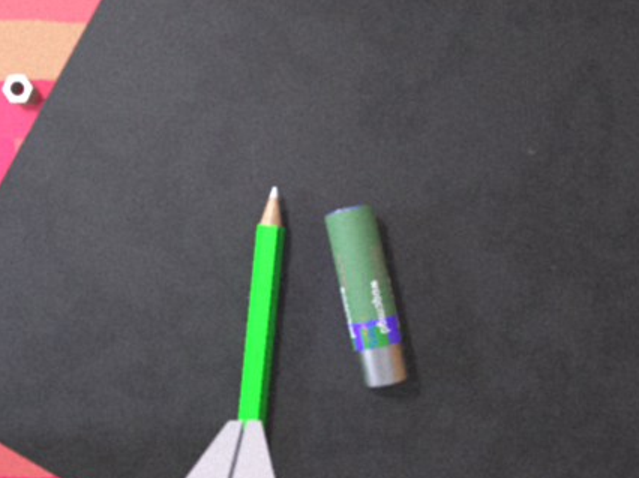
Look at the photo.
* **the nut depth from viewpoint:** 19.3 centimetres
* **pre-approach fingertip alignment for the battery:** 3.5 centimetres right and 0.1 centimetres up
* **shift to point the fingers at the nut:** 10.2 centimetres left and 6.9 centimetres up
* **the pencil approach depth from the fingertips:** 8.1 centimetres
